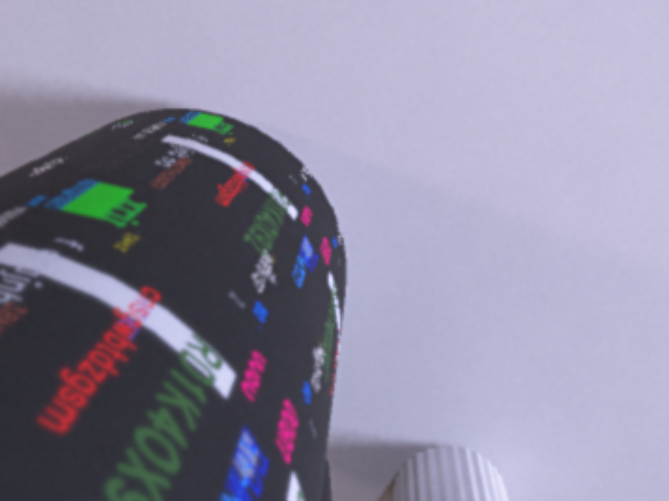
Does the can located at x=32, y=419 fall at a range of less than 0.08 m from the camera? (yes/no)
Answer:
Yes
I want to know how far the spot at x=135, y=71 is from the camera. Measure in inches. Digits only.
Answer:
5.8
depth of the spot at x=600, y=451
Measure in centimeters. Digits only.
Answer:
16.9
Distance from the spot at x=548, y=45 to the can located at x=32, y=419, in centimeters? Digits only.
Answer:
12.1
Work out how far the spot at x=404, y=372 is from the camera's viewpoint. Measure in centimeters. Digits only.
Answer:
16.6
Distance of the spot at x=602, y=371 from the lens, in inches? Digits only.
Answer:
6.4
